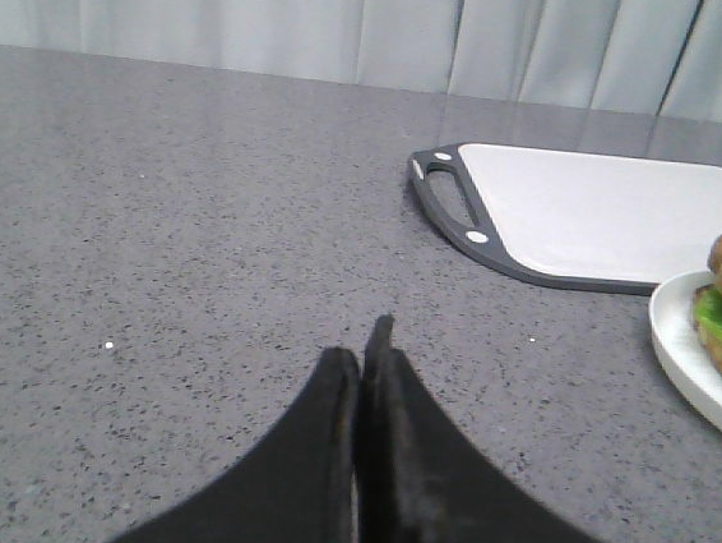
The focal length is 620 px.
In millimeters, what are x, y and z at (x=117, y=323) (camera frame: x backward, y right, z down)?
(-327, -125, 27)

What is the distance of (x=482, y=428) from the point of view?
0.293 metres

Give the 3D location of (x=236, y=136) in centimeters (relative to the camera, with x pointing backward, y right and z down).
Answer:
(-56.9, -11.3, -12.3)

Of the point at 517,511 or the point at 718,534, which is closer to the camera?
the point at 517,511

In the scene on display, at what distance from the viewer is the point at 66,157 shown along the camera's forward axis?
0.488m

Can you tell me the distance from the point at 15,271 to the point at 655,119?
0.728 meters

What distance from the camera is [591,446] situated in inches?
11.46

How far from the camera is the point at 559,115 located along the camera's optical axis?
0.746 m

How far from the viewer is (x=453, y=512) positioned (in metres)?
0.067

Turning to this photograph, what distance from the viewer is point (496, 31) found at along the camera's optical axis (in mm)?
729

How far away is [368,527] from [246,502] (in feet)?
0.110

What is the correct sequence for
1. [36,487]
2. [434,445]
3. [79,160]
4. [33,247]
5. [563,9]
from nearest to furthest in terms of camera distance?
[434,445] → [36,487] → [33,247] → [79,160] → [563,9]

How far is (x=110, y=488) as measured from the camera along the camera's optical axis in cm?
24.4

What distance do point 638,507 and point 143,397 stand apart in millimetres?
218

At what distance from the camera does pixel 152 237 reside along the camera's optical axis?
40.4 centimetres

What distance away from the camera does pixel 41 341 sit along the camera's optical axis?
30.9cm

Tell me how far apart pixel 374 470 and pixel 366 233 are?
0.347 meters

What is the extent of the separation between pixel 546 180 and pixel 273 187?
0.241 m

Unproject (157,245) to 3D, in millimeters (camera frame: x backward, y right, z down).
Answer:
(-394, -127, -16)

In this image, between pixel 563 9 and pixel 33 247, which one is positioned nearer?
pixel 33 247

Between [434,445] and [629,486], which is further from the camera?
[629,486]

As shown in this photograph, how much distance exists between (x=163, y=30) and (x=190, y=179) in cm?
31.8

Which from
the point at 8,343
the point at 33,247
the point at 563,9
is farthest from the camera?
the point at 563,9
